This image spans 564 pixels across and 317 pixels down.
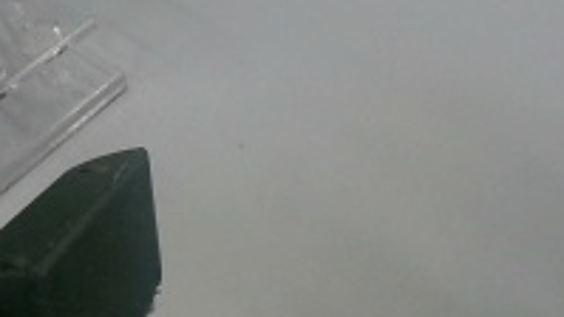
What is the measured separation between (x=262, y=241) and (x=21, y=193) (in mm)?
90

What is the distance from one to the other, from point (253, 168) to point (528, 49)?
11.3 cm

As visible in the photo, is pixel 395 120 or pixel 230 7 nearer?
pixel 395 120

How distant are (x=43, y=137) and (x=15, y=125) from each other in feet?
0.044

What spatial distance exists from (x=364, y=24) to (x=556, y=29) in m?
0.075

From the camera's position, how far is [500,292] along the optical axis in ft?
0.567

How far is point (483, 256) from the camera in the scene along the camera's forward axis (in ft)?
0.593

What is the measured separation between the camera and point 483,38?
0.235 m

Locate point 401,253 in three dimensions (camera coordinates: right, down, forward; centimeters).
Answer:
(3.7, 2.9, 18.6)

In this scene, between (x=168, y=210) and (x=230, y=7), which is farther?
(x=230, y=7)

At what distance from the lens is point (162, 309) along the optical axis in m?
0.188

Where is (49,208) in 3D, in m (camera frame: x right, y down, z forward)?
(-0.030, 0.006, 0.082)

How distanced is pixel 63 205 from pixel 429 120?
0.512ft

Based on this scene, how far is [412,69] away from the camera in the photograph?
23.1 centimetres

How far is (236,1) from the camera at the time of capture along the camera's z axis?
27.0cm

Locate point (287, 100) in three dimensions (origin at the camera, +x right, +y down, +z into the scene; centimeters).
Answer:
(0.3, -2.1, 23.2)

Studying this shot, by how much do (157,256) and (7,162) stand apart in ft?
0.506

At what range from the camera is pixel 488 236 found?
184 millimetres

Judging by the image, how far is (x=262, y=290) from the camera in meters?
0.187

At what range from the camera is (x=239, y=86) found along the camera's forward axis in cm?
23.9
